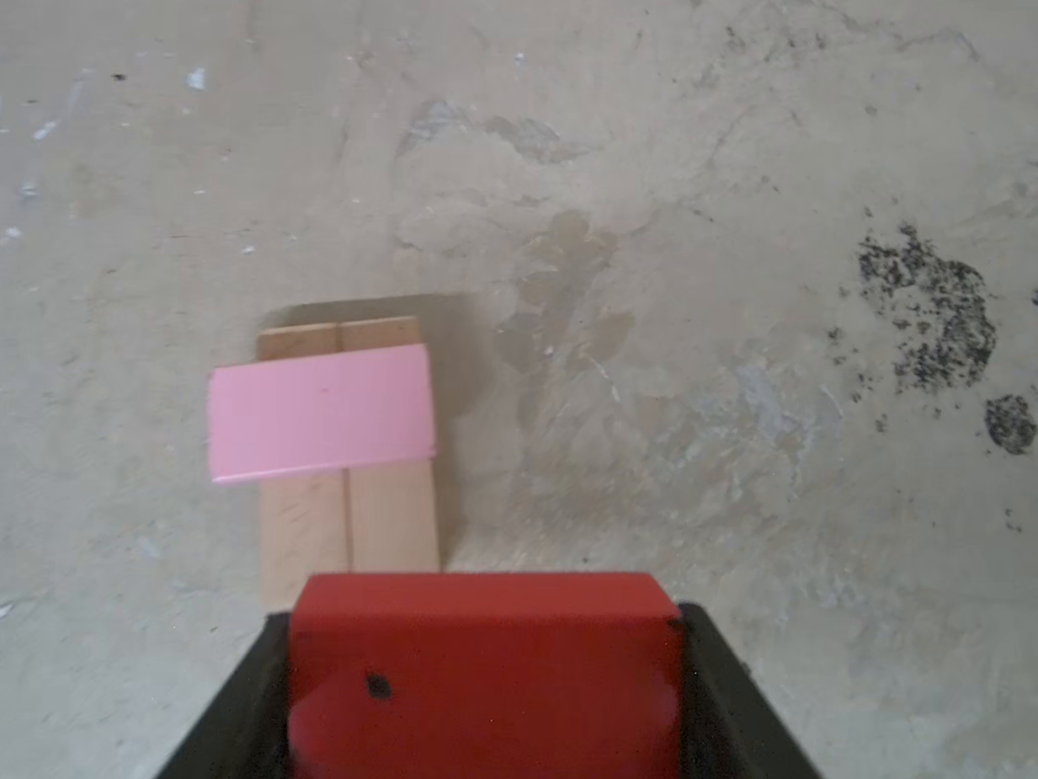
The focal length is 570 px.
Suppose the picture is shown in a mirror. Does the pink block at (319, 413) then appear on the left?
No
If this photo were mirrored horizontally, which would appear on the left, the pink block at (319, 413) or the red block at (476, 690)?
The red block
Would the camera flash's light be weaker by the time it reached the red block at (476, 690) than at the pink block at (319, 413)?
No
